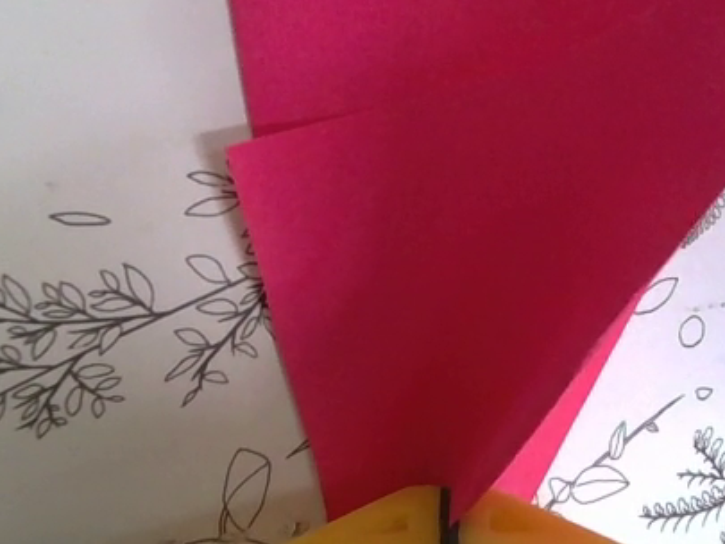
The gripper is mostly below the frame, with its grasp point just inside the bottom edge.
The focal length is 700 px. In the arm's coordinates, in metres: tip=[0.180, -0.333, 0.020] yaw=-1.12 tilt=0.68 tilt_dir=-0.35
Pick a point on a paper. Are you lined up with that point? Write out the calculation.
Paper: at (423, 340)
Spot straight below the gripper: (425, 506)
Gap right in the picture ≈ -0.002 m
Gap up in the picture ≈ 0.024 m
Picture right, in the arm's axes = (cos(yaw), sin(yaw)) = (cos(-1.12), sin(-1.12)) = (0.436, -0.900)
Picture up, in the arm's axes = (-sin(yaw), cos(yaw)) = (0.900, 0.436)
Move = gap right · picture right + gap up · picture up = -0.002 · (0.436, -0.900) + 0.024 · (0.900, 0.436) = (0.021, 0.012) m
Goal = tip + move = (0.180, -0.333) + (0.021, 0.012) = (0.201, -0.321) m
Distance to move = √(0.021² + 0.012²) = 0.024 m
Lined up (within 0.02 m)? 0.024 ≥ 0.02, so no
